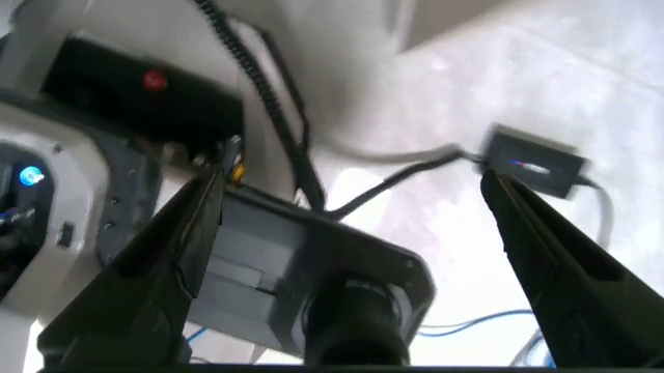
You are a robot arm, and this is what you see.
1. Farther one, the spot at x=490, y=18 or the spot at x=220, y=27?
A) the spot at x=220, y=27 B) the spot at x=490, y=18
B
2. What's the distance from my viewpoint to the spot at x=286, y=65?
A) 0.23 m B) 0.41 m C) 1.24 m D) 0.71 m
D
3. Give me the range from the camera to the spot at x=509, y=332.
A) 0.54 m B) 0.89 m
B
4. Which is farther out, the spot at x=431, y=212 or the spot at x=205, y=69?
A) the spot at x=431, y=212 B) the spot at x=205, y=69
A
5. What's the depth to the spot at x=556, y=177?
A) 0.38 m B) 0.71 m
B
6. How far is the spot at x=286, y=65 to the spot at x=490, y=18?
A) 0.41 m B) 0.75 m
A
